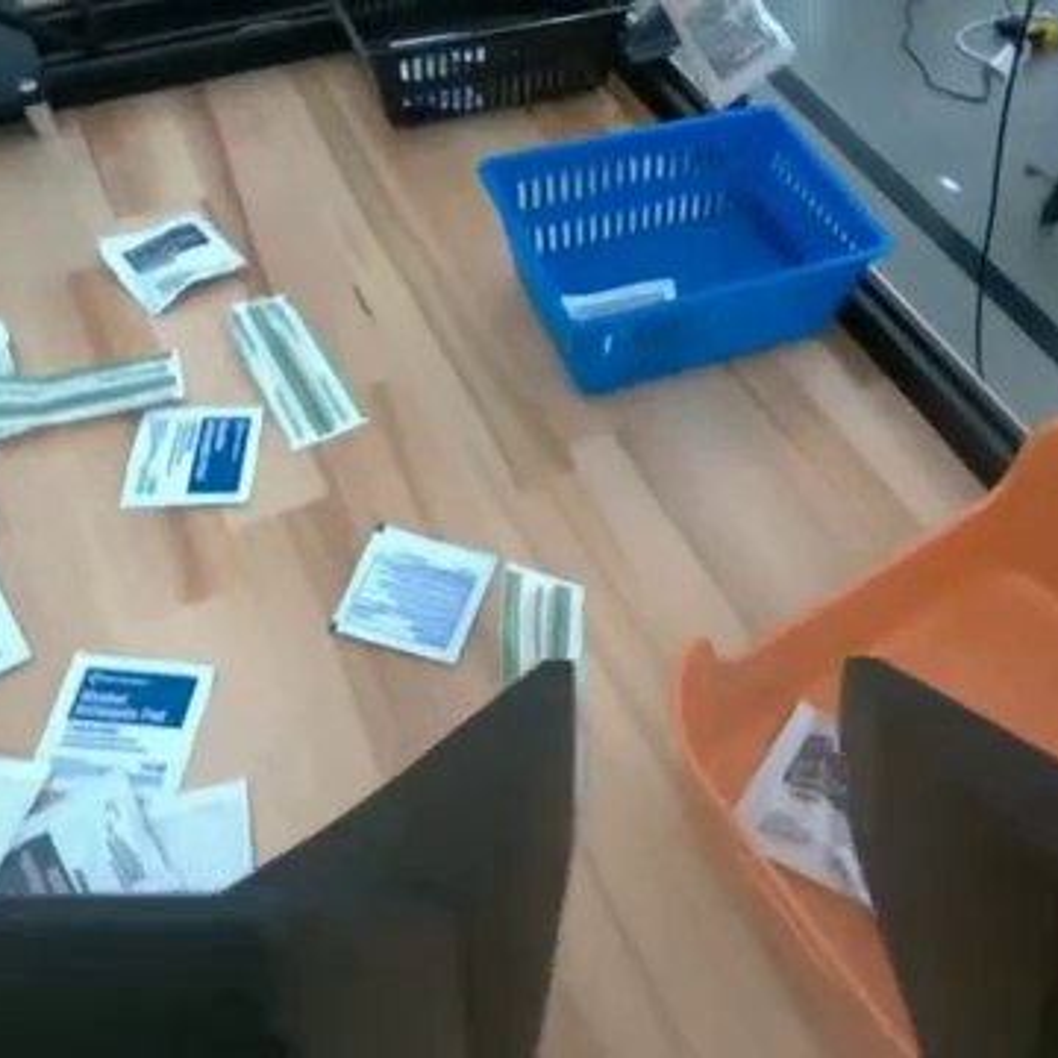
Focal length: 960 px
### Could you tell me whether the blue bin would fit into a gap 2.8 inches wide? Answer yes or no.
no

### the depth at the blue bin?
about 18.9 inches

